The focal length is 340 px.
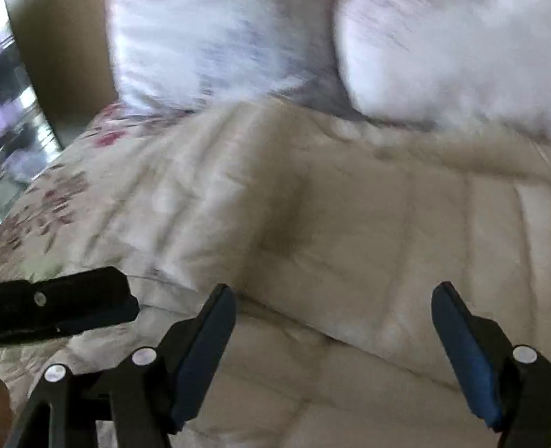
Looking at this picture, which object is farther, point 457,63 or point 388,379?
point 457,63

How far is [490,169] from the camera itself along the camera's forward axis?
247mm

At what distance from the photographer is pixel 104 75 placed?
0.74 meters

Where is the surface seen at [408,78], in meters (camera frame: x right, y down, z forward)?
(0.125, -0.141, 0.286)

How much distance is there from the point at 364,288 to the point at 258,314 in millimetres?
70

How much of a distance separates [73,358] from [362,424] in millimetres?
215

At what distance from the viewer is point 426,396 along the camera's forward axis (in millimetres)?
150

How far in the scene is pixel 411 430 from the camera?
0.14 meters

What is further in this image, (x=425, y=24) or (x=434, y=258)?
(x=425, y=24)

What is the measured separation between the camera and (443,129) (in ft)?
0.97

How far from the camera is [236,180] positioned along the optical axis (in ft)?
0.83

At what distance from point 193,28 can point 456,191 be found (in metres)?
0.36

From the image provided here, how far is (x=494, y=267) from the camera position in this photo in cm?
19.4

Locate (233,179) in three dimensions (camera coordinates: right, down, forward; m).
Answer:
(-0.032, -0.033, 0.253)

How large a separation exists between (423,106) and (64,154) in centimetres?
58.7

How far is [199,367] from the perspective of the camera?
0.08 metres

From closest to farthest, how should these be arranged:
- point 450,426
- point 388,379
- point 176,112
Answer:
point 450,426, point 388,379, point 176,112

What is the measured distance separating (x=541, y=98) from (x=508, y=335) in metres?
0.21

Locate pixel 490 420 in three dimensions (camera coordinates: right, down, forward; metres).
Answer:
(0.047, 0.047, 0.057)

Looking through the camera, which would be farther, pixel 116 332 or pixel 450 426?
pixel 116 332

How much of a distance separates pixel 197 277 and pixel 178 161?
128 millimetres

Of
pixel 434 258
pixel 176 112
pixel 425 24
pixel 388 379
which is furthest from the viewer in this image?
pixel 176 112

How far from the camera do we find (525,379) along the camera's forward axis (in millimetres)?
55
